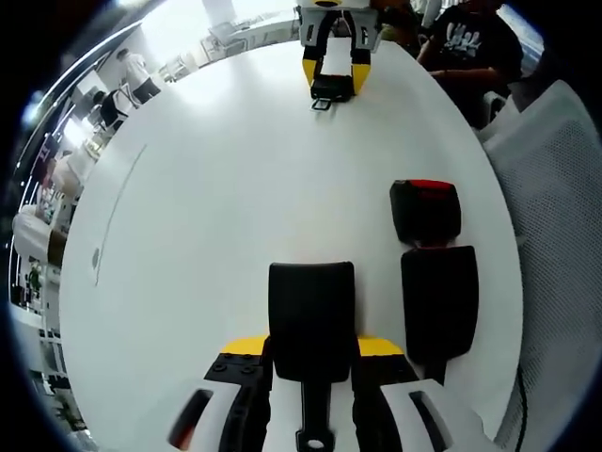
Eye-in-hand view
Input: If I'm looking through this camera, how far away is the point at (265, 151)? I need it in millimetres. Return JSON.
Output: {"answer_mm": 197}
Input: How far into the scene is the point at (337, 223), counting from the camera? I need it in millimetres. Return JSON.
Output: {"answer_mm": 159}
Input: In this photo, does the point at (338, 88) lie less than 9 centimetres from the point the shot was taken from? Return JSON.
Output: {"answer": false}
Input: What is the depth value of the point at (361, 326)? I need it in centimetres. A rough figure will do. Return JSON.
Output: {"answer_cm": 13}
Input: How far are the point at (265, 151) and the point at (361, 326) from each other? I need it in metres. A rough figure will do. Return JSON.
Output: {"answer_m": 0.19}
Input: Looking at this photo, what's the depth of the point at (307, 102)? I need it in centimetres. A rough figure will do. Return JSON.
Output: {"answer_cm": 22}
